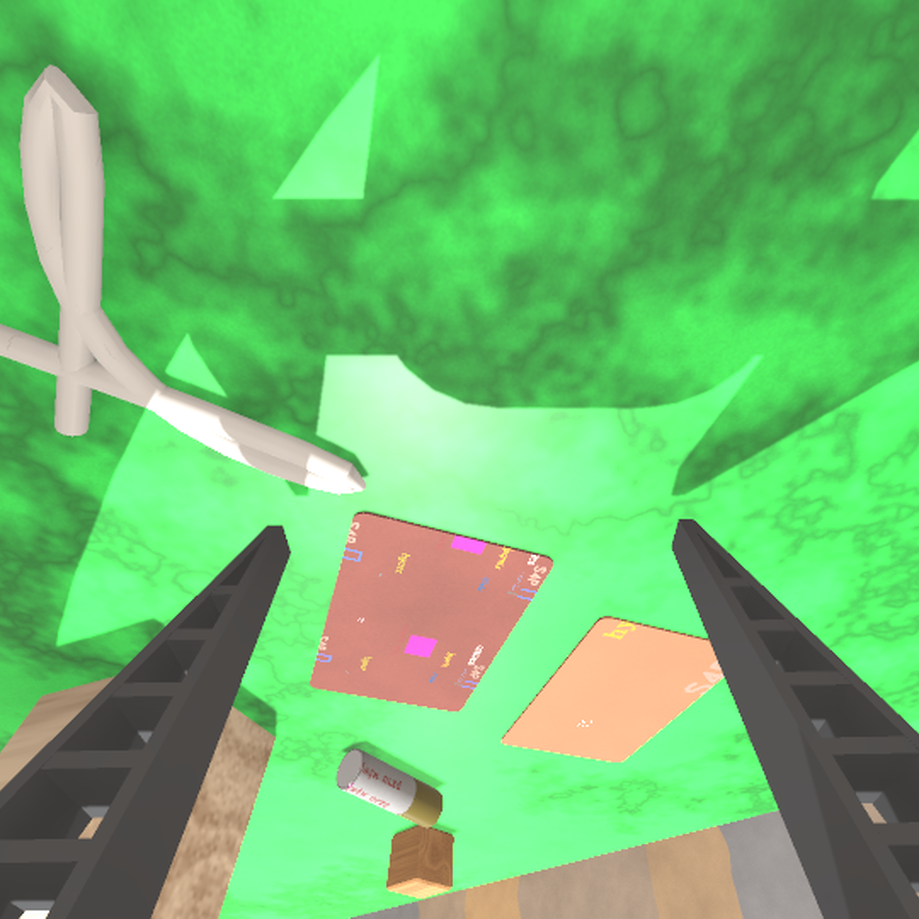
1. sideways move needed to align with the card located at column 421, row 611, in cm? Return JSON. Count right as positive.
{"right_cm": -1.8}
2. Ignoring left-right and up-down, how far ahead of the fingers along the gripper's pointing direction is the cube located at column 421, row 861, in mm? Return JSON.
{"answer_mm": 7}
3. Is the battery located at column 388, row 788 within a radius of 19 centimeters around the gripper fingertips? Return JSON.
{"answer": true}
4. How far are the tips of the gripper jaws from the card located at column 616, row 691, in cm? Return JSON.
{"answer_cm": 9.9}
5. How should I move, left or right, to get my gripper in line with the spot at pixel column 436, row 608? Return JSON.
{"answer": "left"}
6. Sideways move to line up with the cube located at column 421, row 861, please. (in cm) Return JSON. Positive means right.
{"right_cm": -2.9}
